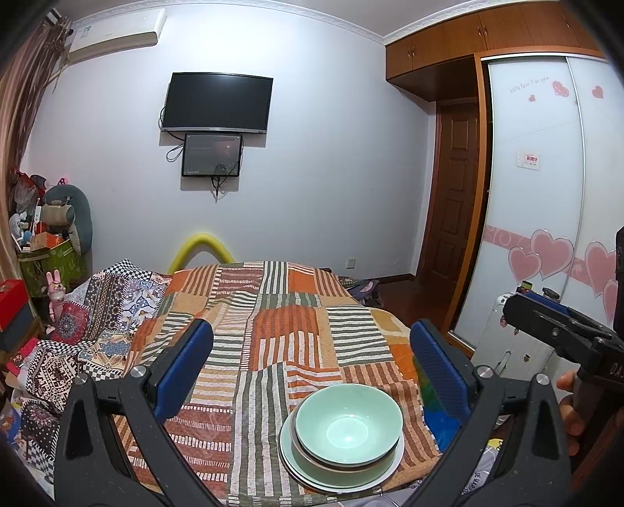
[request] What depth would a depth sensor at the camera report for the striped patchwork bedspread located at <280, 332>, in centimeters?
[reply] 56.8 cm
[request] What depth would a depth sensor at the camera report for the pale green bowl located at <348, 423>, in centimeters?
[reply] 29.4 cm
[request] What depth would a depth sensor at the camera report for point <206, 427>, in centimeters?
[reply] 29.6 cm
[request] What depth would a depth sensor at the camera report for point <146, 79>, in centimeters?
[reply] 103.4 cm
